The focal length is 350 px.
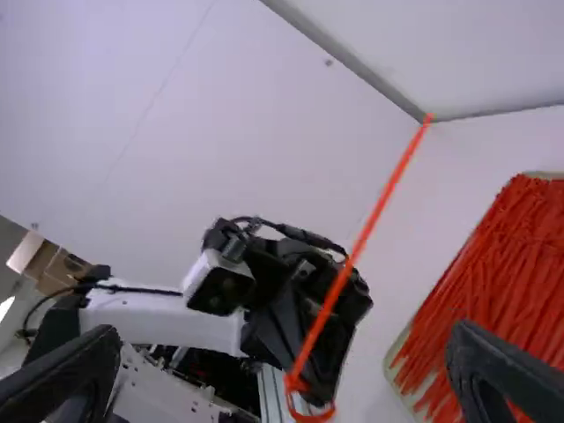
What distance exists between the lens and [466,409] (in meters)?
0.086

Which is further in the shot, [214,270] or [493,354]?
[214,270]

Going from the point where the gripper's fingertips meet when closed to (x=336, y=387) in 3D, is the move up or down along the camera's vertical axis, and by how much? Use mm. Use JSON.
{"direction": "down", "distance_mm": 71}

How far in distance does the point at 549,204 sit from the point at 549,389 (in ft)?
1.592

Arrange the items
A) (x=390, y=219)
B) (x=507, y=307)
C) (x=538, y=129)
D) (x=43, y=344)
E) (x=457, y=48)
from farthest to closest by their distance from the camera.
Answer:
(x=390, y=219) → (x=457, y=48) → (x=538, y=129) → (x=507, y=307) → (x=43, y=344)

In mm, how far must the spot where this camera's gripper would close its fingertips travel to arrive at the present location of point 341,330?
175

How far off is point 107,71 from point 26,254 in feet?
8.324

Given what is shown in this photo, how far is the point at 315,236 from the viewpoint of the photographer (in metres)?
0.337

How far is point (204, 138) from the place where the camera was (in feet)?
2.794

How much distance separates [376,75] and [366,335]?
0.637 metres

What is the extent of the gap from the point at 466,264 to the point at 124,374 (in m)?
0.481

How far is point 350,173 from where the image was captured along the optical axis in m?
0.908

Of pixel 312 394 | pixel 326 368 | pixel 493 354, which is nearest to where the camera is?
pixel 493 354

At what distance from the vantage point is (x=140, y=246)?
0.874 m

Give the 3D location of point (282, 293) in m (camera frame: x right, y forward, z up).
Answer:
(-0.001, 0.257, -0.058)

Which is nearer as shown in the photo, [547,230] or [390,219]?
[547,230]

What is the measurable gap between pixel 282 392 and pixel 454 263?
0.432 meters

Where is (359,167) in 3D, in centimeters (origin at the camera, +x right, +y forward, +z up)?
(20.0, 90.9, 12.5)

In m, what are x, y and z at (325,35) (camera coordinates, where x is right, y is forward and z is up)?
(0.106, 0.856, 0.448)

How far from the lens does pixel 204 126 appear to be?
0.847m

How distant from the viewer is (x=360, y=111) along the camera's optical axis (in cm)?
88.9

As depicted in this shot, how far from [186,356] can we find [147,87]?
1.456 meters

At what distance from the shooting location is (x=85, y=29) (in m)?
0.779

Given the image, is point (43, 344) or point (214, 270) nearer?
point (214, 270)

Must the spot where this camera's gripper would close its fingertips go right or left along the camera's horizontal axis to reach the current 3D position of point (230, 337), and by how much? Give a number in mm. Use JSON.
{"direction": "left", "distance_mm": 57}

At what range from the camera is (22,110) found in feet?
2.605

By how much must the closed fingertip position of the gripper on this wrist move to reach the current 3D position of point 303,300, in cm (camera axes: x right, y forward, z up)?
(1.4, 15.6, -2.7)
